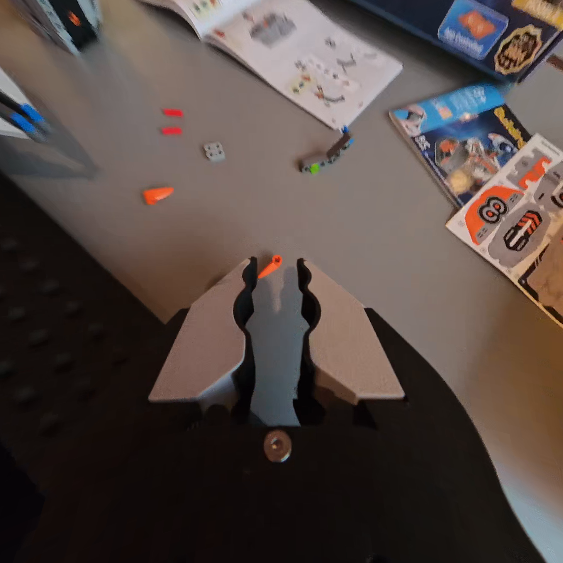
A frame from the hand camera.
Question: What's the z-distance of point [160, 483] from the camera?
(1) 8.8 centimetres
(2) 4.5 centimetres
Answer: 2

Question: Estimate the camera's range to point [206, 293].
(1) 21.4 centimetres
(2) 5.0 centimetres
(3) 10.3 centimetres
(4) 2.4 centimetres
Answer: 3

Question: please estimate depth for point [257, 302]
(1) 18.1 centimetres
(2) 7.7 centimetres
(3) 27.7 centimetres
(4) 11.8 centimetres
Answer: 1

Question: Please determine how far apart point [184, 35] and point [257, 302] are.
(1) 95.0 centimetres
(2) 44.5 centimetres
(3) 30.5 centimetres
(4) 65.1 centimetres
Answer: 3

